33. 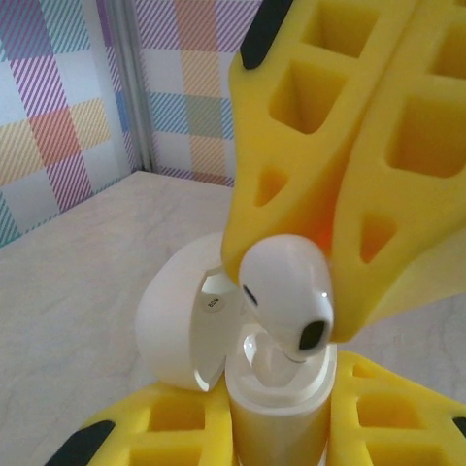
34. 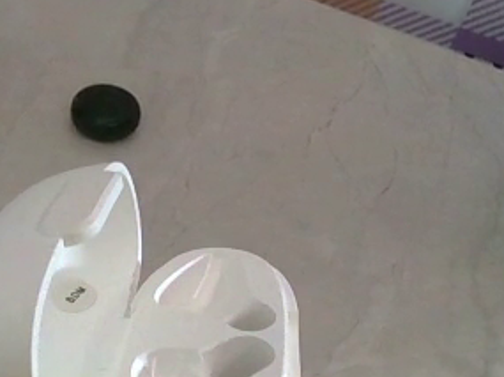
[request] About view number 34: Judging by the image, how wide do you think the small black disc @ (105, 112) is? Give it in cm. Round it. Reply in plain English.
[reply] For the small black disc @ (105, 112), the width is 5 cm.
